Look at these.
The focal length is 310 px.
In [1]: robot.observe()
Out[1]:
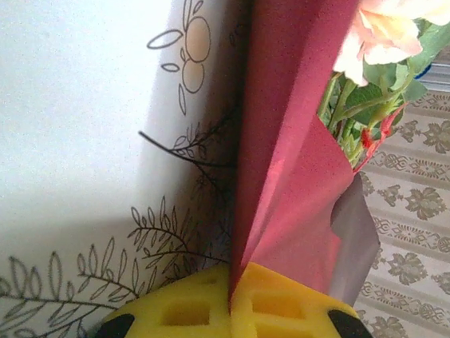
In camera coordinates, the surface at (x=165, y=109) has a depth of 0.063 m.
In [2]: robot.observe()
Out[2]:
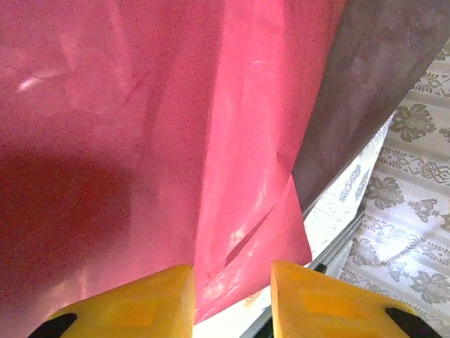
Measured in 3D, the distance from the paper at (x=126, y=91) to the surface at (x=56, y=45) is 0.024 m.
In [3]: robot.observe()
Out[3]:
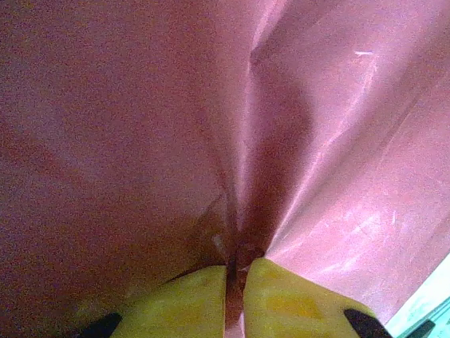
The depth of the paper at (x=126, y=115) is 0.052 m.
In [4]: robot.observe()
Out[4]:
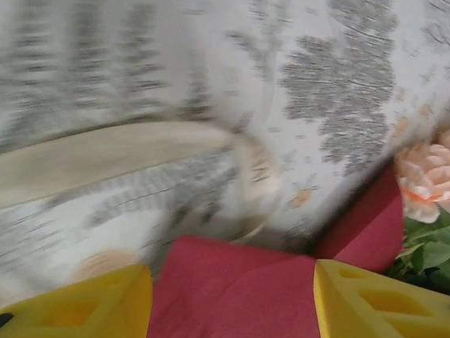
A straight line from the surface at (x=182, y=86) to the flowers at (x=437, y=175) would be 0.190 m long.
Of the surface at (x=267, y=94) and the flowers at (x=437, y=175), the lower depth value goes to the surface at (x=267, y=94).
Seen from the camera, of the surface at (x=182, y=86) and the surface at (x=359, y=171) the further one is the surface at (x=359, y=171).
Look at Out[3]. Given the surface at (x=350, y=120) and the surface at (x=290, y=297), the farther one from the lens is the surface at (x=350, y=120).
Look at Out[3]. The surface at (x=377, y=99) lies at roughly 0.096 m from the camera.
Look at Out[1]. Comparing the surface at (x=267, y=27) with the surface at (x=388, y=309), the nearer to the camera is the surface at (x=267, y=27).
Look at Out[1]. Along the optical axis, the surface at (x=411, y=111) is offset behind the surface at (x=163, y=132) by 0.593 m.
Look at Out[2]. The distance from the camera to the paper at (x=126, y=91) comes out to 0.097 m.
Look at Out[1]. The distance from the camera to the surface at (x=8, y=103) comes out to 0.038 m.
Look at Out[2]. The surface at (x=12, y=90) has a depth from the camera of 0.073 m.
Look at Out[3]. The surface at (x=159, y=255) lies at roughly 0.072 m from the camera.
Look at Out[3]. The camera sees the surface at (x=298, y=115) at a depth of 0.078 m.
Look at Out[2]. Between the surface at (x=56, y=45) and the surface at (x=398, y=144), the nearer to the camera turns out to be the surface at (x=56, y=45).
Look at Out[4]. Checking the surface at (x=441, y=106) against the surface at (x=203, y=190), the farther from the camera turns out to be the surface at (x=441, y=106).
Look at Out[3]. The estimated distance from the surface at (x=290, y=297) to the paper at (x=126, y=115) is 0.053 m.
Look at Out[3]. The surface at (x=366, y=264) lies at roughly 0.165 m from the camera.
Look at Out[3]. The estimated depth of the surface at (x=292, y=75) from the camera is 0.071 m.
